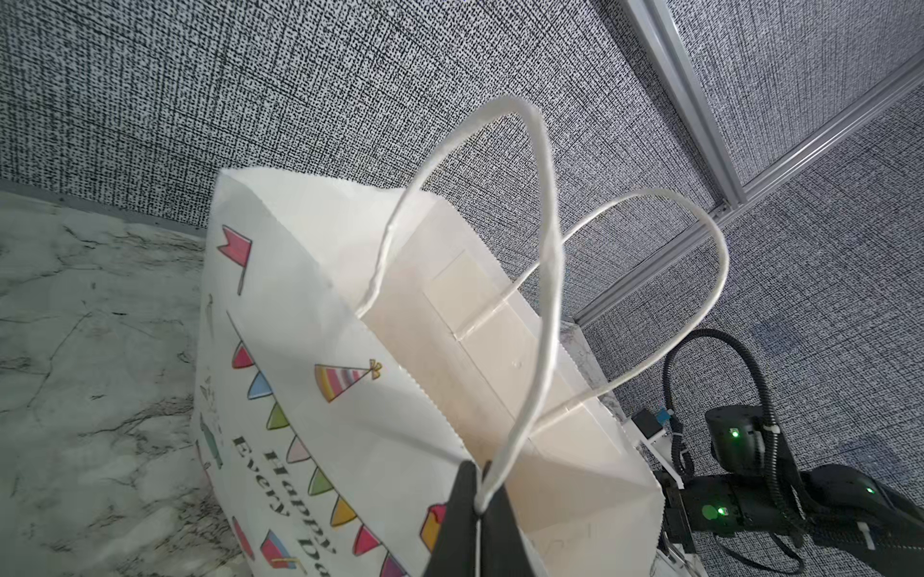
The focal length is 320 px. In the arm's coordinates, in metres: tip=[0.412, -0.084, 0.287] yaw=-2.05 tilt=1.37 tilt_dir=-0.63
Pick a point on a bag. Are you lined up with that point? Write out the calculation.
Bag: at (335, 401)
Where the gripper would land, going straight down: (413, 509)
Offset right in the image ≈ -0.034 m
Offset up in the image ≈ 0.029 m
Image right, in the arm's axes = (cos(yaw), sin(yaw)) = (cos(-2.05), sin(-2.05)) = (-0.461, -0.887)
Image up, in the arm's axes = (-sin(yaw), cos(yaw)) = (0.887, -0.461)
Move = offset right * image right + offset up * image up = -0.034 * (-0.461, -0.887) + 0.029 * (0.887, -0.461) = (0.041, 0.017) m
New position = tip + move = (0.412, -0.084) + (0.041, 0.017) = (0.453, -0.067) m
Length of the move = sqrt(0.041^2 + 0.017^2) = 0.044 m
Lined up (within 0.02 m)? 0.044 >= 0.02, so no
